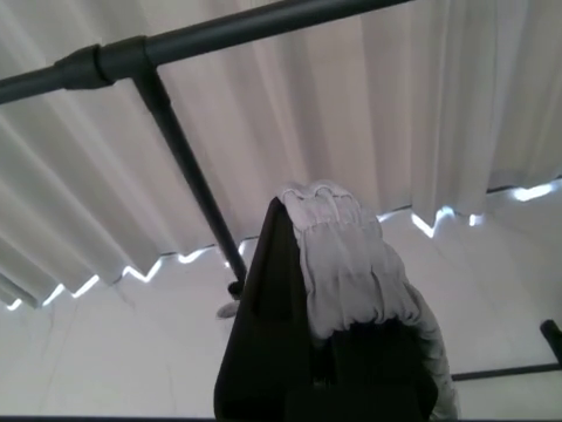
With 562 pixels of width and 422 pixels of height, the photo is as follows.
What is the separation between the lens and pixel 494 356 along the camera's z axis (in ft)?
3.754

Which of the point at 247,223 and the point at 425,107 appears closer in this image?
the point at 425,107

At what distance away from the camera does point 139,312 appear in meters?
1.532

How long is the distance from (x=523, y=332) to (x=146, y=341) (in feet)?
4.255

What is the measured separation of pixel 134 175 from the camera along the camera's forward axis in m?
1.327

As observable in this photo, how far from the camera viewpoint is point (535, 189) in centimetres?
149.2

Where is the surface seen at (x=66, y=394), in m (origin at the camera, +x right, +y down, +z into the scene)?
(-0.803, 0.686, 1.371)

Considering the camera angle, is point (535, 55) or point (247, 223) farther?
point (247, 223)

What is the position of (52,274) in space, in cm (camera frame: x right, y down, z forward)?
(-98.6, 27.5, 158.4)

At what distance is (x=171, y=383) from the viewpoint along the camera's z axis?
1310mm

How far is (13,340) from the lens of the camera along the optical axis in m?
1.590

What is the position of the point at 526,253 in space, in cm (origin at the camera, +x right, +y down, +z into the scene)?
(86.0, 15.0, 134.5)

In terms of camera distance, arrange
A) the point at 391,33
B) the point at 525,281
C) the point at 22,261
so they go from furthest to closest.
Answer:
1. the point at 22,261
2. the point at 525,281
3. the point at 391,33

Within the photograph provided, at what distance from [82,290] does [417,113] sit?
1560mm

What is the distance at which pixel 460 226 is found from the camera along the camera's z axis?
4.844 feet

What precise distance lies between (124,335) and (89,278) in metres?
0.368

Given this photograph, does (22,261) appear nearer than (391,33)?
No

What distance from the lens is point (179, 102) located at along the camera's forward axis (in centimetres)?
112.6

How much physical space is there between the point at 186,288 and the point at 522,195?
54.77 inches

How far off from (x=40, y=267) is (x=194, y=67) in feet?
3.718

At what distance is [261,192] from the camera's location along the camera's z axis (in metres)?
1.447

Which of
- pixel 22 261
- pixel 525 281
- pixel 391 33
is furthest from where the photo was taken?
pixel 22 261

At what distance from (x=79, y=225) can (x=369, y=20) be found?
1251 mm
